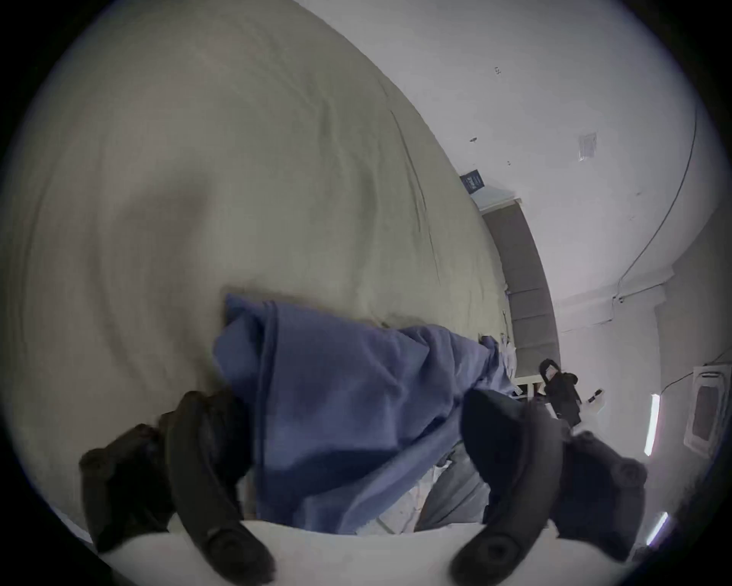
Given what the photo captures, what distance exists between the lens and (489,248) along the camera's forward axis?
1050mm

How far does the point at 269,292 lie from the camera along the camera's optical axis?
3.89 inches

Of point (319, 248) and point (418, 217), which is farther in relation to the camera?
point (418, 217)

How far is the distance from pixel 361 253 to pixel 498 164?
139.7cm

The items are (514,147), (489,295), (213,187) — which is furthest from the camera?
(514,147)

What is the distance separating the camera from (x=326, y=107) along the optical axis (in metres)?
0.17

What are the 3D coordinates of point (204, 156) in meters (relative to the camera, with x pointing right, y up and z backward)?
(-0.085, 0.072, -0.076)

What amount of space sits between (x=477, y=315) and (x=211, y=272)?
51.4 cm

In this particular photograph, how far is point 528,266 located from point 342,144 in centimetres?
134.5

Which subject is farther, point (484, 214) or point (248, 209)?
point (484, 214)

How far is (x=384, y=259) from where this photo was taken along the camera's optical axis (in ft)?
0.63

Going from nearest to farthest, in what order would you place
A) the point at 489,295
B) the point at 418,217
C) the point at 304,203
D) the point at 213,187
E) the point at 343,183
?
1. the point at 213,187
2. the point at 304,203
3. the point at 343,183
4. the point at 418,217
5. the point at 489,295

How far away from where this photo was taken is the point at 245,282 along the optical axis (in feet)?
0.29

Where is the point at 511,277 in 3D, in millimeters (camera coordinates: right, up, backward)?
(873, 102, -1113)

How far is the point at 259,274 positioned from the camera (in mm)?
96

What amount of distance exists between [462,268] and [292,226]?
398 millimetres

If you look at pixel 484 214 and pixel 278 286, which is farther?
pixel 484 214

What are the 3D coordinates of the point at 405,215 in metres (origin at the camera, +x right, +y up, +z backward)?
(0.048, 0.096, -0.250)

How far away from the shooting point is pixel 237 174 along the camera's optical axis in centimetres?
9.3

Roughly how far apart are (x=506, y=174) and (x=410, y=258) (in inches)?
55.02

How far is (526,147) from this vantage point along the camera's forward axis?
0.83 metres

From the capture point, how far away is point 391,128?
0.31m

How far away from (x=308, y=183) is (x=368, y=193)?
0.08 metres
